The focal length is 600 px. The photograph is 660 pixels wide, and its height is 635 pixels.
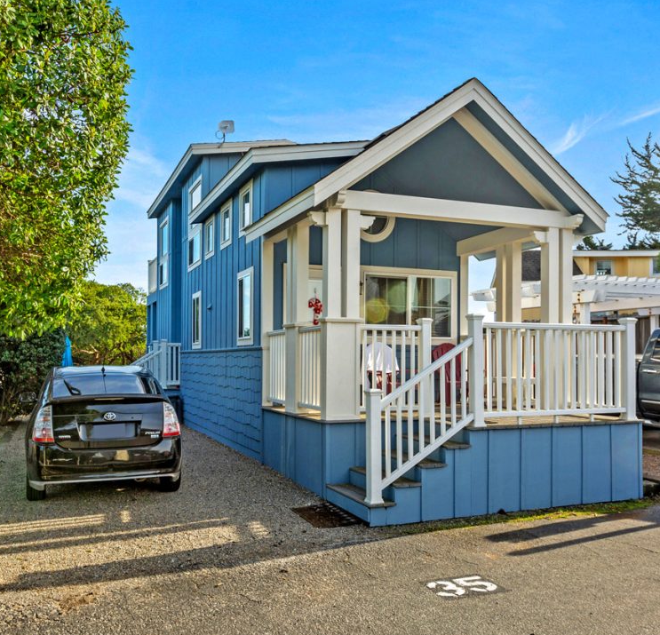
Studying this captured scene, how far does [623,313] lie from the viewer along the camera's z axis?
1706 centimetres

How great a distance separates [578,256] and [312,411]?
2554cm

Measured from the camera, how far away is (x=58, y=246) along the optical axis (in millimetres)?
5157

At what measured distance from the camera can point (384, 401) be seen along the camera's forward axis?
583cm

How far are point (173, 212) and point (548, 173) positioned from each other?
11860 mm

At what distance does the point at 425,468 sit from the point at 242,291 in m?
5.62

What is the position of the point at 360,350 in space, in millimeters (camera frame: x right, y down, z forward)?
(351, 397, 7040)

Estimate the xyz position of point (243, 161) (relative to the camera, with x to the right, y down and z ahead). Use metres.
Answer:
(-1.40, -2.51, 9.71)

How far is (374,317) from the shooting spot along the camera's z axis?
1013cm

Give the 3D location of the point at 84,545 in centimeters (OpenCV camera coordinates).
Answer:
(-215, 200, 504)

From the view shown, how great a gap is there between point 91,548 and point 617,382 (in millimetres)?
5969

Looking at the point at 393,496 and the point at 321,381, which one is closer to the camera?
the point at 393,496

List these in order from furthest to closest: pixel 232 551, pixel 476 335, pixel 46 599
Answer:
pixel 476 335 > pixel 232 551 > pixel 46 599

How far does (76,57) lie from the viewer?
16.1ft

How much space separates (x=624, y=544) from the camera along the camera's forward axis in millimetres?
5255

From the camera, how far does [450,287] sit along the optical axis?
10.8 m

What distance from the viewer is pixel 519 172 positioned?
8122mm

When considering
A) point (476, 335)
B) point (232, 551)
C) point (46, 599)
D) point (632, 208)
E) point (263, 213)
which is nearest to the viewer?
point (46, 599)

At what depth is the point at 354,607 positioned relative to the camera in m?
3.81

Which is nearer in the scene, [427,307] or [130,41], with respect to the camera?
[130,41]

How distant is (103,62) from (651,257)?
32.6 m

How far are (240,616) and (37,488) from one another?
3701 mm

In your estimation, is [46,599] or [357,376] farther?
[357,376]
